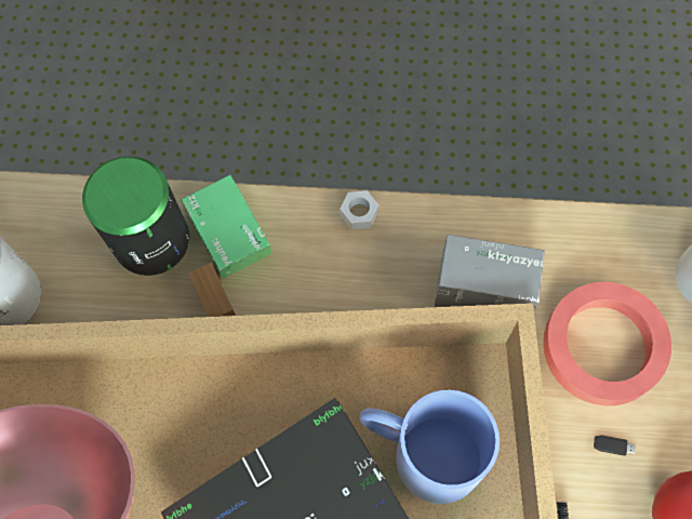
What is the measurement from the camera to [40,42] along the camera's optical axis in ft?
6.56

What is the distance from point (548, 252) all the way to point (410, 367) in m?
0.17

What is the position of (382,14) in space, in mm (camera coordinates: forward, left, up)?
(2009, -79, 533)

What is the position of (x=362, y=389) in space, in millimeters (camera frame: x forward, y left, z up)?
(830, -15, -117)

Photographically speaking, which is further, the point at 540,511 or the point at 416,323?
the point at 416,323

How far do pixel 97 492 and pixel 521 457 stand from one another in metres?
0.36

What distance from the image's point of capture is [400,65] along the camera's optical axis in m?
1.96

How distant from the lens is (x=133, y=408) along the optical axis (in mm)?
828

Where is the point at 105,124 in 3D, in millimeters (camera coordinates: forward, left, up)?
(1926, 501, 281)

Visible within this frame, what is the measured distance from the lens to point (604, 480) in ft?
2.63

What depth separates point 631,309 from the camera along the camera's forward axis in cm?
83.4

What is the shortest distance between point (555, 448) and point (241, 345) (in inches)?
11.43

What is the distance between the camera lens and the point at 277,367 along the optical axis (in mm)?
839

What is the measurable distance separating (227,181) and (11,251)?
206mm

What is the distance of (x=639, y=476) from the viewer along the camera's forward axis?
0.80 metres

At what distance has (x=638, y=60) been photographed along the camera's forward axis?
195.7 centimetres

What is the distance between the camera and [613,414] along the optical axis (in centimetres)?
82.1

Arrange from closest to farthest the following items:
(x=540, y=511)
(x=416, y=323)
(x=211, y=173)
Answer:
1. (x=540, y=511)
2. (x=416, y=323)
3. (x=211, y=173)

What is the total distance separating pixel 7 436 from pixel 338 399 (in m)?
0.28

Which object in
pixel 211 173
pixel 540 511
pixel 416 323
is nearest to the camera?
pixel 540 511

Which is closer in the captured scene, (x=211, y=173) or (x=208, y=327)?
(x=208, y=327)

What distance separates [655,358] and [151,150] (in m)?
1.32
